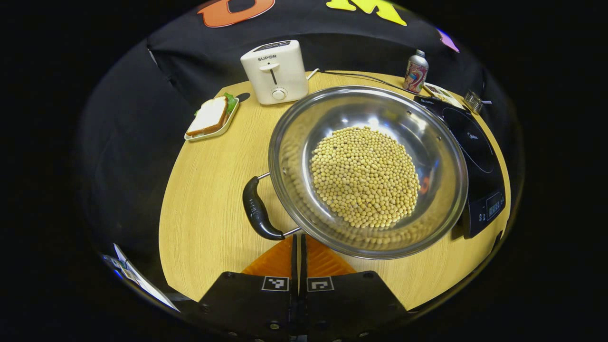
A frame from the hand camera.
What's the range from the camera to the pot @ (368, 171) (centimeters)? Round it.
About 20 cm
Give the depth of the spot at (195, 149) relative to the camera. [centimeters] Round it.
About 29 cm
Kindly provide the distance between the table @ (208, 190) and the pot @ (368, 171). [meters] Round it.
About 0.27 m
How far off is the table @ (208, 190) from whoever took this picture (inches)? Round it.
About 9 in
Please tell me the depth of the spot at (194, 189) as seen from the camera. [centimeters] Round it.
About 24 cm
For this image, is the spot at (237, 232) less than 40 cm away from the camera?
Yes
